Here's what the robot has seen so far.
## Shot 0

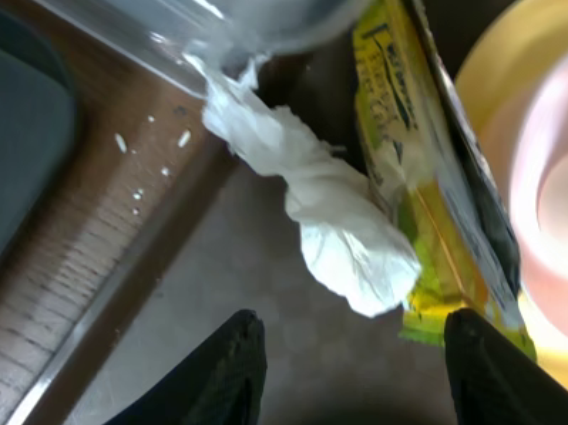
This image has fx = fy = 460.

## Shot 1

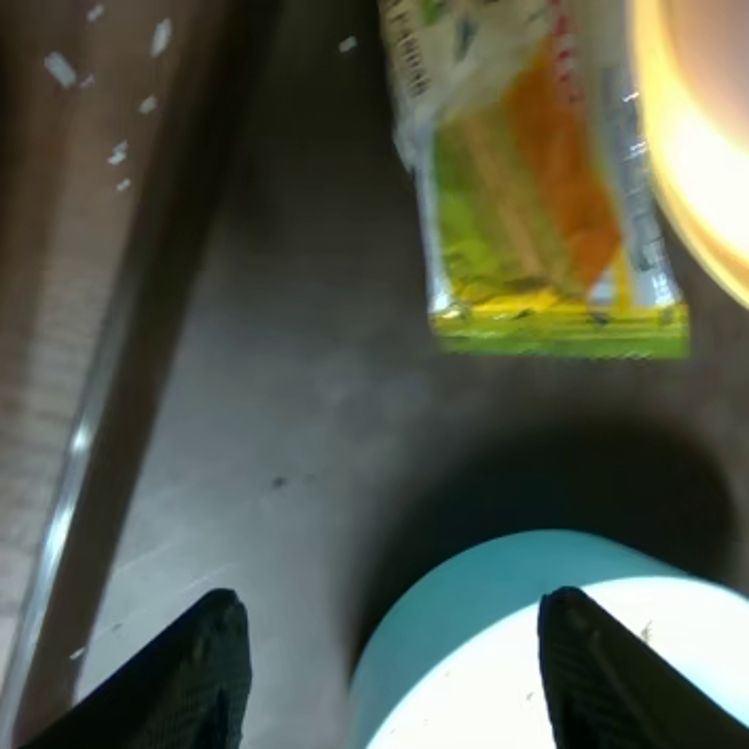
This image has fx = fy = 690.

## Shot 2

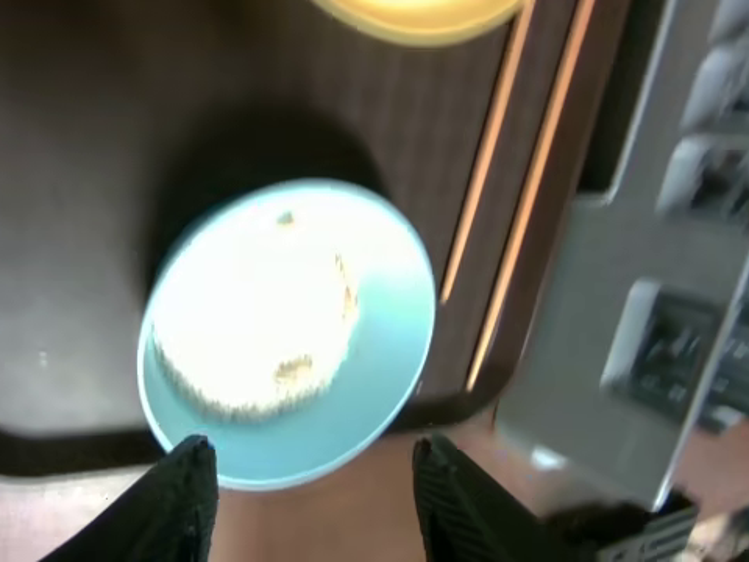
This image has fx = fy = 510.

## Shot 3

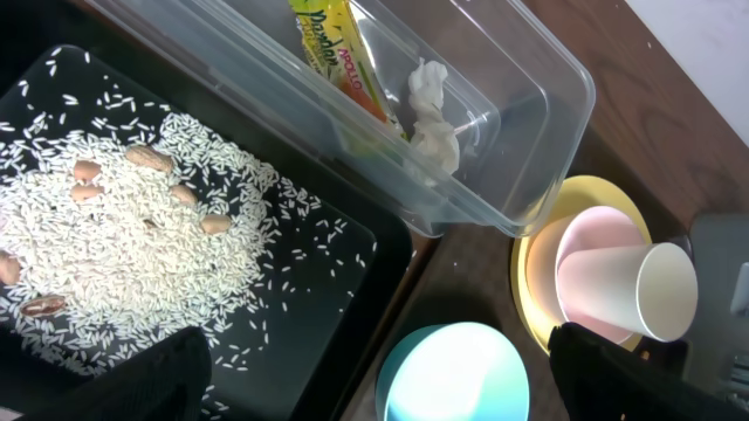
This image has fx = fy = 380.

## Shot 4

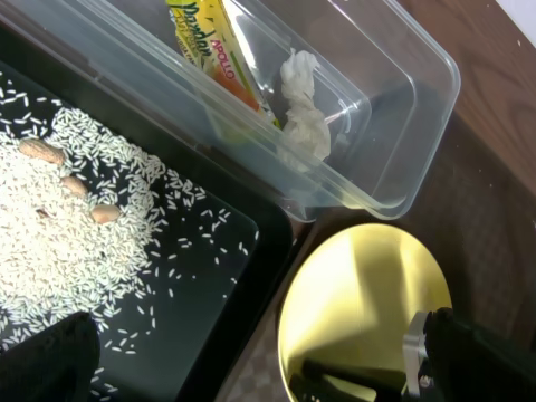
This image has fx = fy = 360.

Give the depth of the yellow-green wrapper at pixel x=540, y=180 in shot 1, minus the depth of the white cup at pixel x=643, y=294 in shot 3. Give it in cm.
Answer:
-13.6
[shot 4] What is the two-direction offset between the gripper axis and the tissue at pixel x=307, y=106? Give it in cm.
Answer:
3.9 right, then 1.2 up
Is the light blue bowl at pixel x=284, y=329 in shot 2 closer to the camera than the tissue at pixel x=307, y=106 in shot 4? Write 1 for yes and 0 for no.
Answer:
1
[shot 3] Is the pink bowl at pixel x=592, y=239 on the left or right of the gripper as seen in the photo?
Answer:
right
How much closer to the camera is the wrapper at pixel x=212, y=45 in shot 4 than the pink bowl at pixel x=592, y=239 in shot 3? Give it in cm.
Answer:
7.2
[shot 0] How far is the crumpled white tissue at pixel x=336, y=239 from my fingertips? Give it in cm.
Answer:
5.8
